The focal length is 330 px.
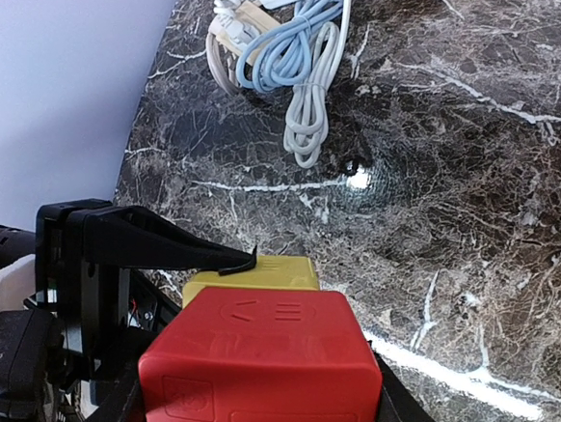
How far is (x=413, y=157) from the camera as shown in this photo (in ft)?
0.92

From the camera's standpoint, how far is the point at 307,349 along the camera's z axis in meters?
0.08

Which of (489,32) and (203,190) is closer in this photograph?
(489,32)

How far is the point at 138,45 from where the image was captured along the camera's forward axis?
0.60 meters

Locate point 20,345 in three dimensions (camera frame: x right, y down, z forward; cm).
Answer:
(-7.8, 4.1, 7.3)

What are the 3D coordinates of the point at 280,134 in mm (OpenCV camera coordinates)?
(0, -89, 379)

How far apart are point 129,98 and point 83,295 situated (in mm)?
612

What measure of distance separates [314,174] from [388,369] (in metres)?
0.27

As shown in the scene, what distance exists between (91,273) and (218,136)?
334 mm

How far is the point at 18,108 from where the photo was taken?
0.46m

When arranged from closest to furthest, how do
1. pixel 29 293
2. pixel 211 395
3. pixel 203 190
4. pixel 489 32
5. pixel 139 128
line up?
pixel 211 395, pixel 29 293, pixel 489 32, pixel 203 190, pixel 139 128

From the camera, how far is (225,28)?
0.30 meters

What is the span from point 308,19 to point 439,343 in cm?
33.4

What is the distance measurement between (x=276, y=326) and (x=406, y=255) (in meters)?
0.22

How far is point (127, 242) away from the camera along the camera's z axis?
135 mm

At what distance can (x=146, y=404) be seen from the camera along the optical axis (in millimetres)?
70

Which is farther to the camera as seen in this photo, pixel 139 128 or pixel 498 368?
pixel 139 128

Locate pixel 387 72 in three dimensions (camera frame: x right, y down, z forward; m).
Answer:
(0.110, -0.138, 0.302)

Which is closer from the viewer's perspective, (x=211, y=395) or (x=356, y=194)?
(x=211, y=395)

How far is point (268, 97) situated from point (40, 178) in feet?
1.56

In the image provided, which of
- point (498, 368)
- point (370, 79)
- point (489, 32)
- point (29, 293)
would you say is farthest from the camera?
point (370, 79)

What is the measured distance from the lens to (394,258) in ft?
0.93

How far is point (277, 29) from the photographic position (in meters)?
0.29
